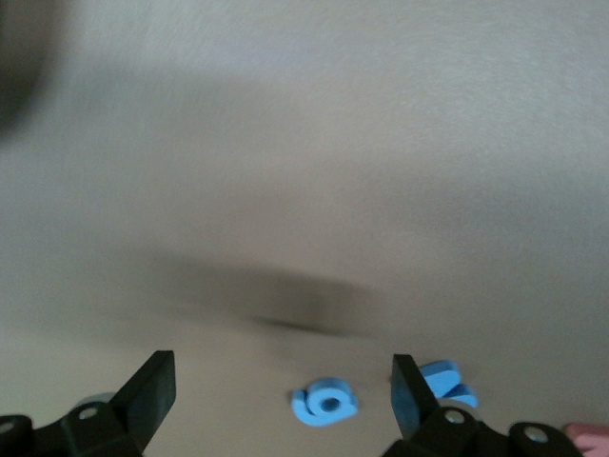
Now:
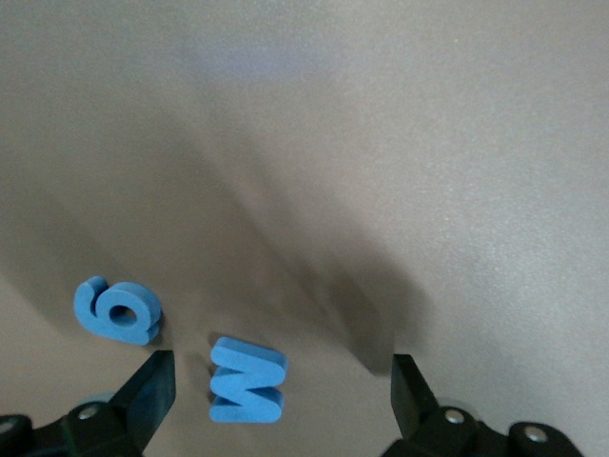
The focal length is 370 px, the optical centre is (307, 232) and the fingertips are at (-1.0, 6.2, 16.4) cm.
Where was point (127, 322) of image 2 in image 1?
[336, 406]
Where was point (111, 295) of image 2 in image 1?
[316, 397]
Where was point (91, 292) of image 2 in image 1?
[302, 403]
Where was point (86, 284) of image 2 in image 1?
[295, 399]
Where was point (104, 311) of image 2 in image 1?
[317, 409]
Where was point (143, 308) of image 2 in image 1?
[340, 393]
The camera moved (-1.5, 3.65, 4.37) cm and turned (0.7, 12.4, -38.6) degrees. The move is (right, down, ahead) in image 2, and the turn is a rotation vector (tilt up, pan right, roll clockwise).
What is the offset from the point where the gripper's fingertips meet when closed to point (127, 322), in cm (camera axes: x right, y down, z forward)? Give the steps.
Same point in image 1: (336, 406)
Lens distortion: small
With the camera's turn undone = (336, 406) rotated by (-0.7, -12.4, 38.6) degrees = (139, 371)
Parallax in y = 371 - 322 = 49 px
Pixels from centre = 371 - 232 = 139 px
Depth = (focal length * move down - pixels from centre * move ahead) / parallax = (370 * 3.65 - 139 * 4.37) / 49 = (1350.5 - 607.43) / 49 = 743.07 / 49 = 15.2 cm
Right of the camera = (x - centre x) * depth / focal length = (127 - 307) * 15.2 / 370 = -7.4 cm
Down from the camera = (y - centre y) * depth / focal length = (322 - 232) * 15.2 / 370 = 3.7 cm
From the fingertips = (right, down, depth) - fingertips = (-7.4, 3.7, 15.2) - (-1.0, 6.2, 16.4) = (-6.4, -2.5, -1.2) cm
Between the fingers? no
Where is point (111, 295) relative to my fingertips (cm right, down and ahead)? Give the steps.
Same point in image 1: (316, 397)
Lens distortion: small
With the camera's turn undone = (316, 397) rotated by (-0.7, -12.4, 38.6) degrees = (127, 351)
Parallax in y = 351 - 295 = 56 px
Pixels from centre = 351 - 232 = 119 px
Depth = (focal length * move down - pixels from centre * move ahead) / parallax = (370 * 3.65 - 119 * 4.37) / 56 = (1350.5 - 520.03) / 56 = 830.47 / 56 = 14.8 cm
Right of the camera = (x - centre x) * depth / focal length = (111 - 307) * 14.8 / 370 = -7.8 cm
Down from the camera = (y - centre y) * depth / focal length = (295 - 232) * 14.8 / 370 = 2.5 cm
From the fingertips = (right, down, depth) - fingertips = (-7.8, 2.5, 14.8) - (-1.0, 6.2, 16.4) = (-6.8, -3.7, -1.6) cm
Between the fingers? no
